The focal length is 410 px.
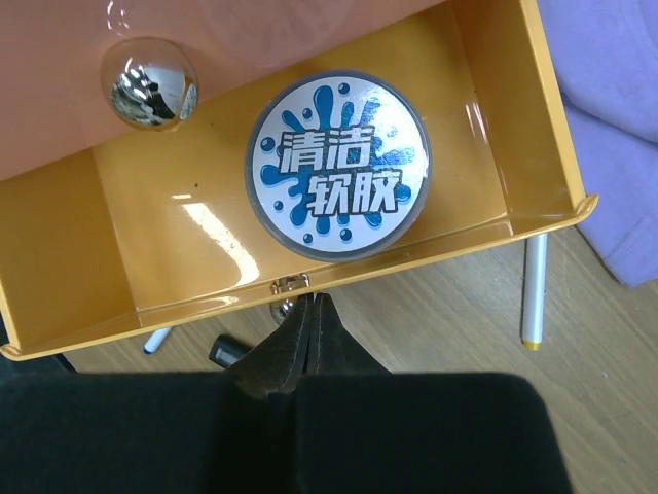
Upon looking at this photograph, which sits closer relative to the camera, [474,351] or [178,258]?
[178,258]

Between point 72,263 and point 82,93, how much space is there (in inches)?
4.46

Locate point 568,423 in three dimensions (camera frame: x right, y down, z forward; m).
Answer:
(0.176, 0.130, 0.298)

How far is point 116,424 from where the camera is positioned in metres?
0.03

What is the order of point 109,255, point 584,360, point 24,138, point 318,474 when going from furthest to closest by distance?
point 584,360 > point 109,255 > point 24,138 > point 318,474

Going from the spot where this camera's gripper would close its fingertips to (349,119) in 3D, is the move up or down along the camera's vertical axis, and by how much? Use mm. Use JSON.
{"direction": "up", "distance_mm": 63}

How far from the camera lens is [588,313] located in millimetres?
287

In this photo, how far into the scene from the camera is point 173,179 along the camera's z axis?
22.4 centimetres

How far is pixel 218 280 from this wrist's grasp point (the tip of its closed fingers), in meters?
0.10

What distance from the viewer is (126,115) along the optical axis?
101 mm

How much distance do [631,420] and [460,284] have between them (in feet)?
0.52

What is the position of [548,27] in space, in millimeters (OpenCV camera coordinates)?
(130, -133, 239)

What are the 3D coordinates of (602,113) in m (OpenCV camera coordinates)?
(0.167, -0.084, 0.246)

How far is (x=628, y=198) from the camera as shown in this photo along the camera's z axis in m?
0.26

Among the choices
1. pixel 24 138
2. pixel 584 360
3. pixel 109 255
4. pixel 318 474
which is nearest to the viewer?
pixel 318 474

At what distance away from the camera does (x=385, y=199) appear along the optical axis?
0.433 feet

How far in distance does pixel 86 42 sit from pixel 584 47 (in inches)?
10.39

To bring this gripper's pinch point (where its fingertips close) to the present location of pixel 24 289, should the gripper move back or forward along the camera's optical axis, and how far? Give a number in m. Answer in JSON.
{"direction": "forward", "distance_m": 0.020}

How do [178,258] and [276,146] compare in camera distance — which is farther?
[178,258]

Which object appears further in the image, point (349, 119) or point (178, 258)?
point (178, 258)

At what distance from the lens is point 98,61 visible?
102 mm

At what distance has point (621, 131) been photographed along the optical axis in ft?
0.83

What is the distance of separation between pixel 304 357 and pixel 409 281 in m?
0.23

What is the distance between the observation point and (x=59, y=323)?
0.595ft

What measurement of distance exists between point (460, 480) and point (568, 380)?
0.32 meters

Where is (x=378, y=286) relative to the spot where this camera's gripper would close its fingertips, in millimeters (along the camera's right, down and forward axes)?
(42, 9, 160)

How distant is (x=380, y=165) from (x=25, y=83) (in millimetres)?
101
